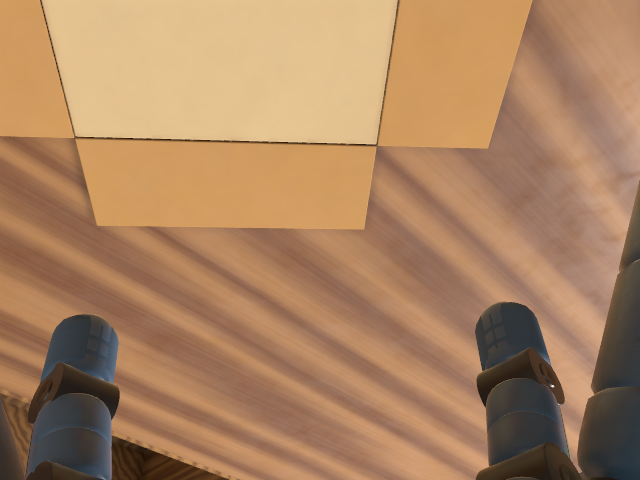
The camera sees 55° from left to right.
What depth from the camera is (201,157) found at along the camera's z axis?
458 millimetres

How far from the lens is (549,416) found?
14.4 centimetres

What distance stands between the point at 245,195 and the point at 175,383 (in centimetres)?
28.1

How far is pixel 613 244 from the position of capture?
54.9 centimetres

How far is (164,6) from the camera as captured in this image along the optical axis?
0.380m

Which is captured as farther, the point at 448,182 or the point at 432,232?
the point at 432,232

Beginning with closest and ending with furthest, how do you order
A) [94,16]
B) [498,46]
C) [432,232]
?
[94,16], [498,46], [432,232]

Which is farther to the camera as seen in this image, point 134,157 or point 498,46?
point 134,157

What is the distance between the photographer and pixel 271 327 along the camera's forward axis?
60.7 centimetres

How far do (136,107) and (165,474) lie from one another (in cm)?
182.3

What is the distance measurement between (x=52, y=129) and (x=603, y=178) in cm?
42.4

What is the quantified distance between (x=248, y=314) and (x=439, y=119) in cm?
26.7

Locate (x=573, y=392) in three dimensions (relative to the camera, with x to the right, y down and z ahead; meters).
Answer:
(0.296, 0.178, 0.717)

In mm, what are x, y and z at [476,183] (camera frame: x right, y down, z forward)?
(126, -45, 493)

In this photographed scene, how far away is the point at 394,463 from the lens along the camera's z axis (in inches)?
32.21

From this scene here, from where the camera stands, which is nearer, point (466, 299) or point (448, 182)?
point (448, 182)

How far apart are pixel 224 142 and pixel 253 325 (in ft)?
0.719

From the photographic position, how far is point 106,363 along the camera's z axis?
0.165m

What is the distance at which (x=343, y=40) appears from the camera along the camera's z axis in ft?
1.315

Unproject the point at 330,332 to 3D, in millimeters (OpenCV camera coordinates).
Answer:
(11, 93, 617)

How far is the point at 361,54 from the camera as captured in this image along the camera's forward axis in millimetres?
408

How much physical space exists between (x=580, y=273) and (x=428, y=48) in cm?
28.7

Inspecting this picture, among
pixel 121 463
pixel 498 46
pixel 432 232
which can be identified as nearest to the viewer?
pixel 498 46
